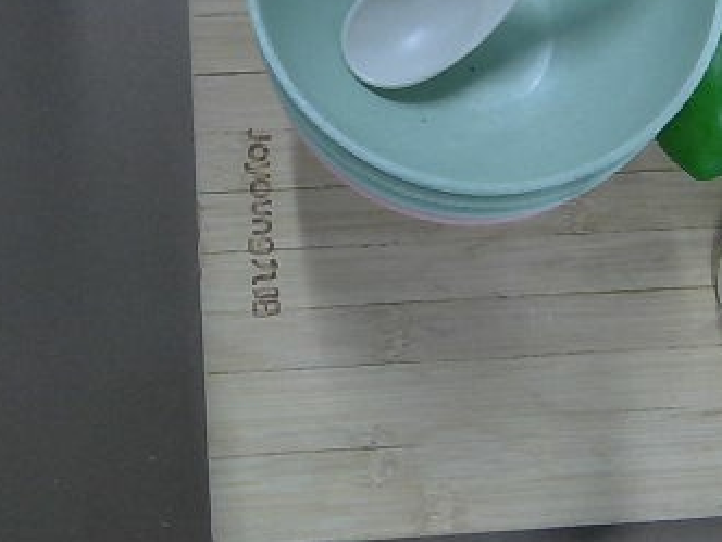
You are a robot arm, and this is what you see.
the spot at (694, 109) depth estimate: 0.337 m
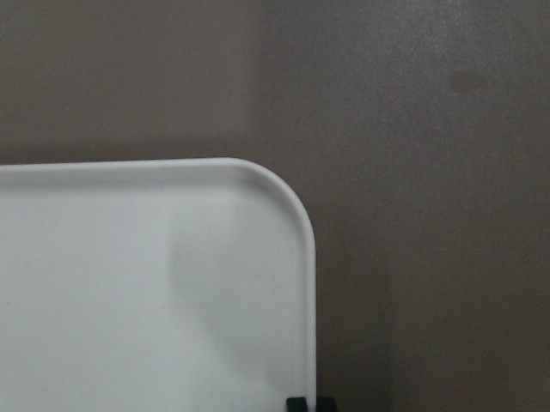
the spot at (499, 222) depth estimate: 0.152 m
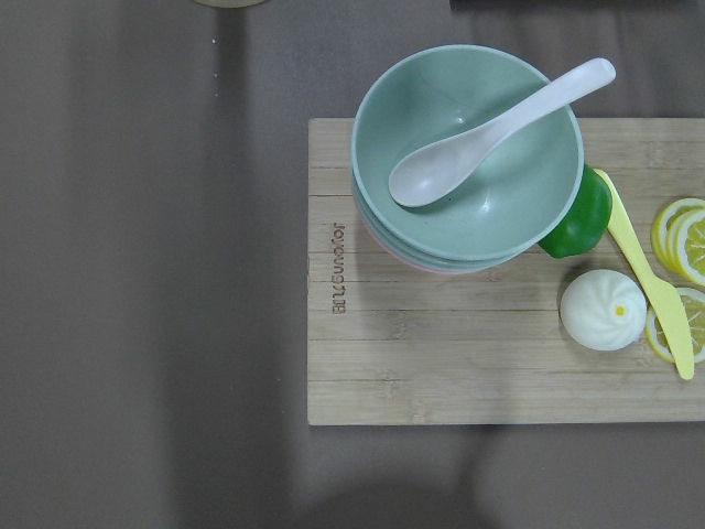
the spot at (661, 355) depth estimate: 0.389 m
